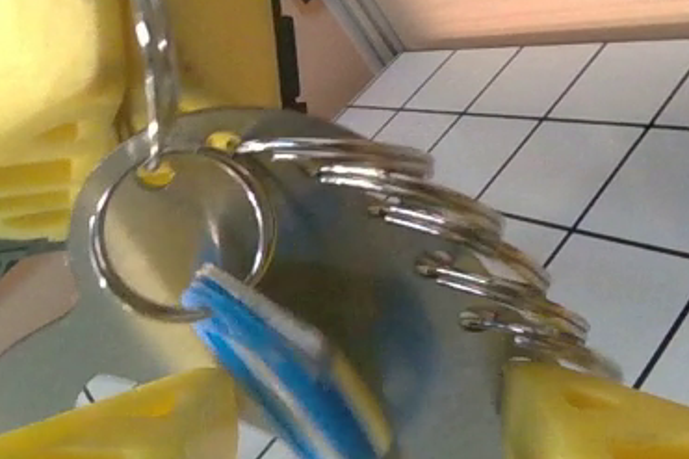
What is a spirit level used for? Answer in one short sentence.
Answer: A spirit level is used to check whether a surface is level or upright.
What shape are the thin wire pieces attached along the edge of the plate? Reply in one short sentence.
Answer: They are round rings.
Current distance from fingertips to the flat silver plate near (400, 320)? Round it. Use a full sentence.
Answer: From the end effector fingertips to the flat silver plate near (400, 320) it is 2 cm.
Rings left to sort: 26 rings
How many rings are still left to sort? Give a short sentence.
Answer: There are 26 rings left to sort.
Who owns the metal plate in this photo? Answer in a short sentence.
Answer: I can't tell from the photo who owns it.
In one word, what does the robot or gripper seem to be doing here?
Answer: Gripping
